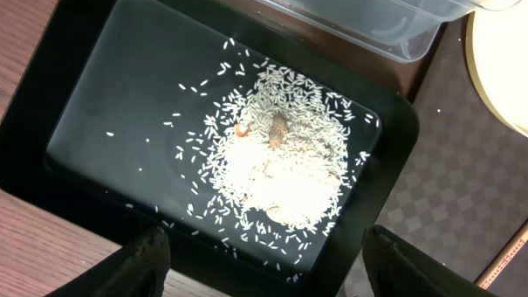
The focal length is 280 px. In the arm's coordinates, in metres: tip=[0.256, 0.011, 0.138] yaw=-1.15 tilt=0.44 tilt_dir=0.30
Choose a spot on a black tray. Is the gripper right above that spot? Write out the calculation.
Black tray: at (61, 176)
Where the gripper would land: (252, 177)
Gap right in the image ≈ -0.161 m
Gap up in the image ≈ -0.002 m
Image right, in the arm's axes = (cos(yaw), sin(yaw)) = (cos(-1.15), sin(-1.15)) = (0.408, -0.913)
Image up, in the arm's axes = (-sin(yaw), cos(yaw)) = (0.913, 0.408)
Move = gap right * image right + gap up * image up = -0.161 * (0.408, -0.913) + (-0.002) * (0.913, 0.408) = (-0.068, 0.146) m
Goal = tip + move = (0.256, 0.011) + (-0.068, 0.146) = (0.188, 0.157) m
Length of the move = sqrt((-0.068)^2 + 0.146^2) = 0.161 m
Lined up (within 0.02 m)? 0.161 >= 0.02, so no
